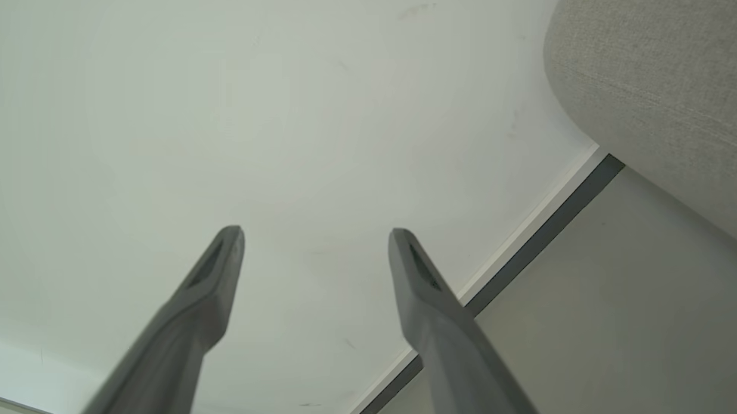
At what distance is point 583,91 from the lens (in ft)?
1.145

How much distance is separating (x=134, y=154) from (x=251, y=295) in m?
0.360

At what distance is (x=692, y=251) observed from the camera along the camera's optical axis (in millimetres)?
512

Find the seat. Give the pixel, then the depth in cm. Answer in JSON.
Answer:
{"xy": [685, 42], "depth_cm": 24.2}

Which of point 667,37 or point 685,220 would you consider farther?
point 685,220

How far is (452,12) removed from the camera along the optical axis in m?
0.514

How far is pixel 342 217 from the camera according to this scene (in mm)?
670

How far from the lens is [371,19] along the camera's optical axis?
19.95 inches

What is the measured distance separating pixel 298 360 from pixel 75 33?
78.3 centimetres

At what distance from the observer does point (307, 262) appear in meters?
0.716

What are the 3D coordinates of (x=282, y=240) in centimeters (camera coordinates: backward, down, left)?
(-68.4, 6.4, 16.5)

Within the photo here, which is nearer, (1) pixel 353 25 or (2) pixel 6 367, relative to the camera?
(1) pixel 353 25

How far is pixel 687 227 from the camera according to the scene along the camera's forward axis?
20.94 inches

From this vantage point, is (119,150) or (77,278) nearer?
(119,150)

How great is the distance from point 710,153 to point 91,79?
0.694 m

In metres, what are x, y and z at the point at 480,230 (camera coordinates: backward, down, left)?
(-0.708, 0.043, -0.204)

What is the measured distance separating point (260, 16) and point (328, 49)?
4.02 inches

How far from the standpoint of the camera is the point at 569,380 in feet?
1.912
